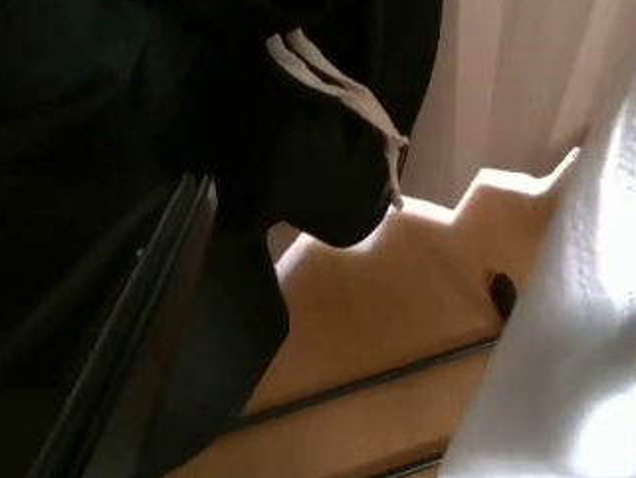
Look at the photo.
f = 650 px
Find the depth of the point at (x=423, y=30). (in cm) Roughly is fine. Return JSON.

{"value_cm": 47}

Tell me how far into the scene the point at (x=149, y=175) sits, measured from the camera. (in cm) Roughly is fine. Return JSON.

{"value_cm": 28}

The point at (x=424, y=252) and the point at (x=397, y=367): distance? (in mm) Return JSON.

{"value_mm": 239}

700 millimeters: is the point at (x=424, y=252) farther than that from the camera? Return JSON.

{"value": true}

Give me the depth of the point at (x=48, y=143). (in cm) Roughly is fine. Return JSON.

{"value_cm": 24}

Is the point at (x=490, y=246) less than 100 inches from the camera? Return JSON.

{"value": true}

